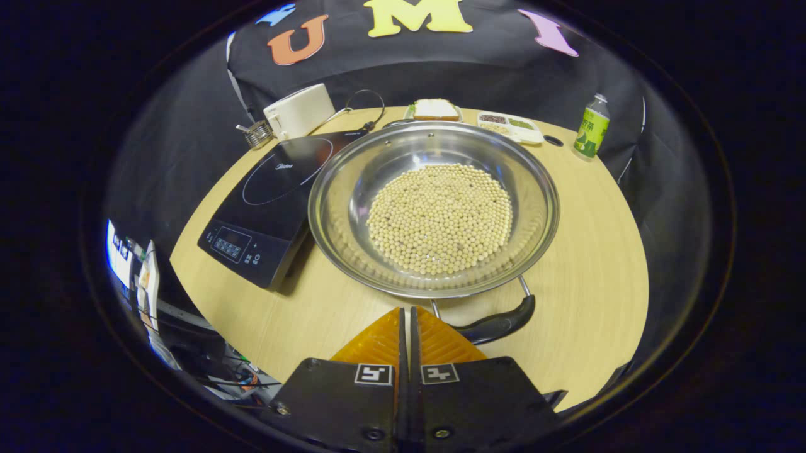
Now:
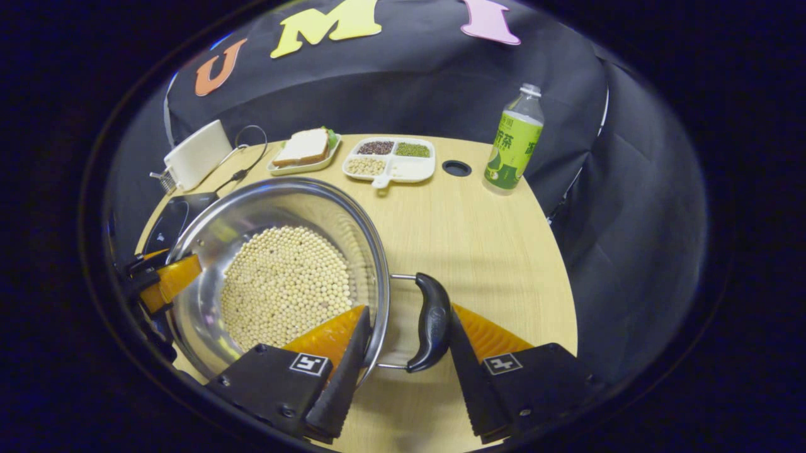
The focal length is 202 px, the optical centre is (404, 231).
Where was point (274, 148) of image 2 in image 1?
[390, 111]
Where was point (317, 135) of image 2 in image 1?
[442, 103]
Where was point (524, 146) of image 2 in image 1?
[600, 130]
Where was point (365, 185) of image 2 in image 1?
hidden
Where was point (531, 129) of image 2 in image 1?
[603, 121]
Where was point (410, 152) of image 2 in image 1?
[520, 125]
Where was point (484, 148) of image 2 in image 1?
[566, 131]
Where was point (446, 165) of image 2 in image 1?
[545, 138]
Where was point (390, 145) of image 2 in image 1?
[502, 118]
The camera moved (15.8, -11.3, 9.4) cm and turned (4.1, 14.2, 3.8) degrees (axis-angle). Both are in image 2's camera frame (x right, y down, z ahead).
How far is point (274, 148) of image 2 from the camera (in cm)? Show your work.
Same point in image 1: (390, 111)
Lens distortion: too large to triangulate
Estimated depth ≈ 42.0 cm
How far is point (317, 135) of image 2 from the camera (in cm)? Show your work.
Same point in image 1: (442, 103)
Lens distortion: too large to triangulate
Estimated depth ≈ 36.9 cm
